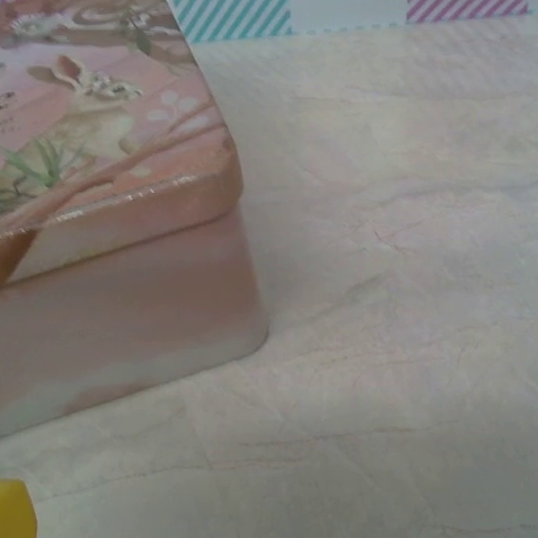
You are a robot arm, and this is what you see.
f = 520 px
Give me the fingertip distance to the pink illustrated rectangular tin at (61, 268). In centimeters, please. Leave out the unit.
9.1
